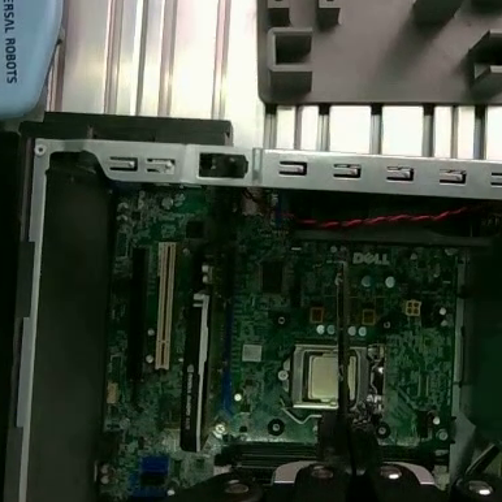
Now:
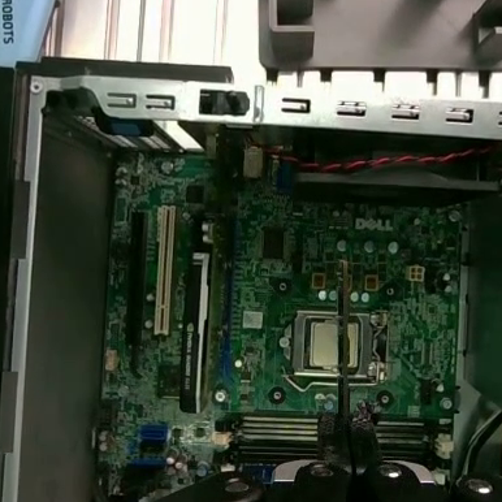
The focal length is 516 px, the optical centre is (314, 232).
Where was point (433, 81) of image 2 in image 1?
[430, 114]
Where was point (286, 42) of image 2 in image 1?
[285, 80]
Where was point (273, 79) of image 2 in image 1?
[272, 113]
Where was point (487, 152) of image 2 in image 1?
[479, 209]
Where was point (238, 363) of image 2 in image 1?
[238, 396]
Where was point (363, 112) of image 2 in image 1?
[358, 174]
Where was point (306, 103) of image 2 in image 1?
[303, 165]
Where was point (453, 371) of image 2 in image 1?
[449, 402]
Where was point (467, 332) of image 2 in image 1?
[463, 364]
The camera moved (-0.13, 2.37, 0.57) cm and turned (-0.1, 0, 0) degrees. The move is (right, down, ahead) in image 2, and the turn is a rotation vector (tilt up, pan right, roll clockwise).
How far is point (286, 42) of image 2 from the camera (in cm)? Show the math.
Match in image 1: (285, 80)
Lens distortion: small
Corrected for the turn = (285, 80) rotated by (0.1, 0, 0) degrees = (285, 79)
Parallax in y = 79 − 42 = 37 px
Pixels from centre = 79 − 232 = -153 px
Depth = (focal length × move down − pixels from centre × move ahead) ÷ parallax = (516 × 2.37 − (-153) × 0.57) ÷ 37 = (1222.92 − (-87.21)) ÷ 37 = 1310.13 ÷ 37 = 35.4 cm
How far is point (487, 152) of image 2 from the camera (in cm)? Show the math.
Match in image 1: (479, 209)
Lens distortion: small
Corrected for the turn = (479, 209) rotated by (0.1, 0, 0) degrees = (479, 208)
Parallax in y = 208 − 152 = 56 px
Pixels from centre = 208 − 232 = -24 px
Depth = (focal length × move down − pixels from centre × move ahead) ÷ parallax = (516 × 2.37 − (-24) × 0.57) ÷ 56 = (1222.92 − (-13.68)) ÷ 56 = 1236.6 ÷ 56 = 22.1 cm
